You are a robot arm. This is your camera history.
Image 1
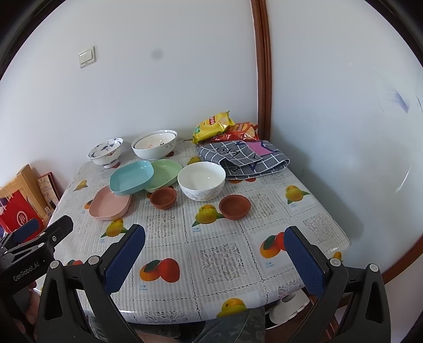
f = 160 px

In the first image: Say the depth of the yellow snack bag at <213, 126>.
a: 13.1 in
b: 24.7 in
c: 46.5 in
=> b
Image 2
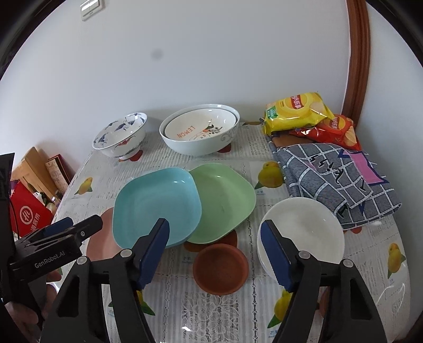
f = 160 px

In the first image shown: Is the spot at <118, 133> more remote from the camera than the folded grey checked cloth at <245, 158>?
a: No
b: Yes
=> b
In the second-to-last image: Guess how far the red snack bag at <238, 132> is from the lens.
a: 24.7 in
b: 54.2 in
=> a
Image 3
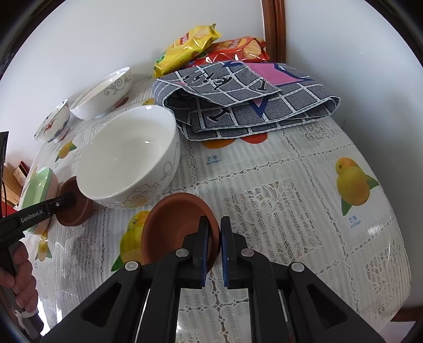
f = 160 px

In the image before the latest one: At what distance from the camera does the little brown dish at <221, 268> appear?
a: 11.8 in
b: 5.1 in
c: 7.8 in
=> c
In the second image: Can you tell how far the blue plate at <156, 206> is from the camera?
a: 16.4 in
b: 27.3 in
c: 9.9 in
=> c
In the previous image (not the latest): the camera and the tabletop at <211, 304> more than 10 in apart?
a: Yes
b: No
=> b
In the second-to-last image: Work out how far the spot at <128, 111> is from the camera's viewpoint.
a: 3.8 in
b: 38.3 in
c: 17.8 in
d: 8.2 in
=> c
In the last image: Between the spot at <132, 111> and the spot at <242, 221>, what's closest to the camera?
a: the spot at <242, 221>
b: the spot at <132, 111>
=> a
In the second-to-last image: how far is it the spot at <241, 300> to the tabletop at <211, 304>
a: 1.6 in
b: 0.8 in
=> a
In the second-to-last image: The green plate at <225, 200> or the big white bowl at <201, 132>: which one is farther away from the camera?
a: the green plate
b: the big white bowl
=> b
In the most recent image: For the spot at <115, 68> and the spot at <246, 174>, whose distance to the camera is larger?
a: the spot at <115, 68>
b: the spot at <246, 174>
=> a
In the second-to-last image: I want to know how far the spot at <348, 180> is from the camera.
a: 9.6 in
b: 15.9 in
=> a
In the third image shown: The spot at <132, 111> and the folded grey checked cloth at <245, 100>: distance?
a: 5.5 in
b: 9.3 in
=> a
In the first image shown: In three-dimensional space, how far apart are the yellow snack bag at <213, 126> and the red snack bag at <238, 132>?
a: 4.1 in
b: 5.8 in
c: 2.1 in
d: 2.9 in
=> a
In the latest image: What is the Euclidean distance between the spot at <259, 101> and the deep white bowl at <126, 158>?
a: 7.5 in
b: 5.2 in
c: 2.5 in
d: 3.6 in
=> a
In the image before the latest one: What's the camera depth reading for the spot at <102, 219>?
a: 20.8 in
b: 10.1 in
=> b
